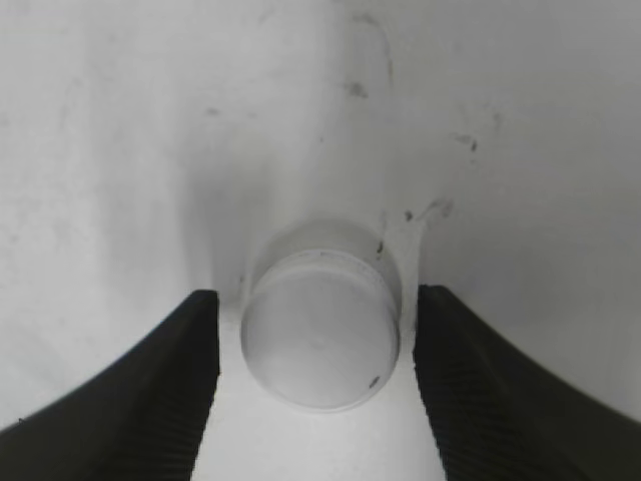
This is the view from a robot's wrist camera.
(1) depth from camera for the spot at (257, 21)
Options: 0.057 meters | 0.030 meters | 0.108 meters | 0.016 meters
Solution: 0.108 meters
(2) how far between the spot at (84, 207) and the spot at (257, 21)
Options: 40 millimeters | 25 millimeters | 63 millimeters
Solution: 63 millimeters
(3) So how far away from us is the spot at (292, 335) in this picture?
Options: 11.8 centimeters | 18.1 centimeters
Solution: 11.8 centimeters
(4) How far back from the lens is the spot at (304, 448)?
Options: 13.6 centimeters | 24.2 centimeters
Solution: 13.6 centimeters
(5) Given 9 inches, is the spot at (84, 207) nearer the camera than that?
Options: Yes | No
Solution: Yes
